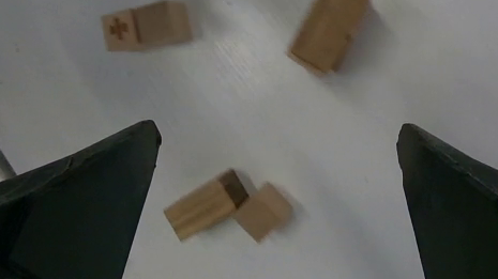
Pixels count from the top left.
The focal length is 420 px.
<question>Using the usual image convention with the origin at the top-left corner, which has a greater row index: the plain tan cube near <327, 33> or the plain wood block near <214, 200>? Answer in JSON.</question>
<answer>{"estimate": "the plain wood block"}</answer>
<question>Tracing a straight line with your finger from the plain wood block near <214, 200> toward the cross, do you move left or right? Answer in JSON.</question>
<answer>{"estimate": "left"}</answer>
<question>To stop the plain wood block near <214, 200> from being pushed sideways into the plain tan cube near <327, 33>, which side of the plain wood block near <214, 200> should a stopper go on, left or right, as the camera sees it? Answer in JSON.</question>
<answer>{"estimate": "right"}</answer>
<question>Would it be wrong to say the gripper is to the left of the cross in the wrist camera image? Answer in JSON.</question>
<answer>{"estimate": "yes"}</answer>
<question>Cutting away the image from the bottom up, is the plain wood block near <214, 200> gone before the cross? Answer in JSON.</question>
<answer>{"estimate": "yes"}</answer>
